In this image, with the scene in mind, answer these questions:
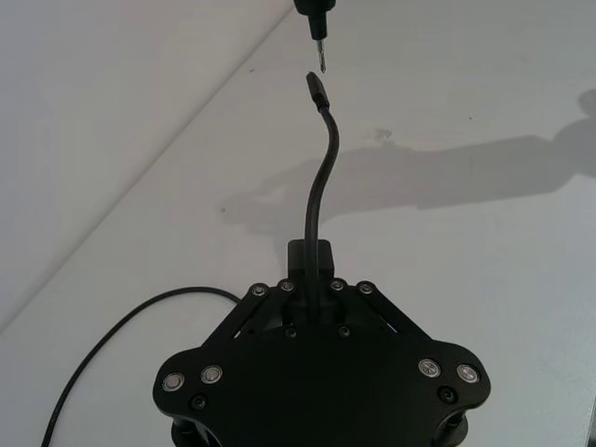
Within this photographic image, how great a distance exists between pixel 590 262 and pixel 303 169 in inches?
10.33

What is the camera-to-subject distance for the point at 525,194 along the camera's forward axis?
1.026 feet

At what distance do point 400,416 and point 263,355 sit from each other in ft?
0.13

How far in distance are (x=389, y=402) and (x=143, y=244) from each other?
35.7cm

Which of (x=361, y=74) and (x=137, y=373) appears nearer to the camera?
(x=137, y=373)

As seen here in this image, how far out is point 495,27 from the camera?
0.47 m

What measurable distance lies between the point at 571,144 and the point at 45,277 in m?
0.55

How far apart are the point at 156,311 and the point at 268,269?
0.11 m

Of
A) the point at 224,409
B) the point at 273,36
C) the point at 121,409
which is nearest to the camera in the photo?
the point at 224,409

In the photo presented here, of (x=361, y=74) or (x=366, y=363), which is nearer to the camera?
(x=366, y=363)

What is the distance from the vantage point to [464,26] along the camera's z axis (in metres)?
0.49

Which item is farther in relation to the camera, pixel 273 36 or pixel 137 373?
pixel 273 36

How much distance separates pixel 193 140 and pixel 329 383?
1.483 ft

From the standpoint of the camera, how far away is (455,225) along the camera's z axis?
31.0 cm

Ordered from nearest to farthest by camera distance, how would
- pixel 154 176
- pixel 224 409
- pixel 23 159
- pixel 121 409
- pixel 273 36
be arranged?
pixel 224 409 < pixel 121 409 < pixel 23 159 < pixel 154 176 < pixel 273 36

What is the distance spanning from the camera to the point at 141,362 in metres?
0.31

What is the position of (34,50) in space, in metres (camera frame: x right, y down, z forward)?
(-0.267, -0.178, 0.370)

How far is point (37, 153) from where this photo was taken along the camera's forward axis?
384 mm

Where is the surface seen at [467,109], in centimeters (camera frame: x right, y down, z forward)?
(18.3, -12.4, 39.1)

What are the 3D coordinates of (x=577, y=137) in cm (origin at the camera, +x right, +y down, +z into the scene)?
(26.0, -8.1, 33.5)

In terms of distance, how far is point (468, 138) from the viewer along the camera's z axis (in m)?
0.36

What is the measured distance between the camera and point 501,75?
411mm

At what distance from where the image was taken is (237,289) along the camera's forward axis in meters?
0.33
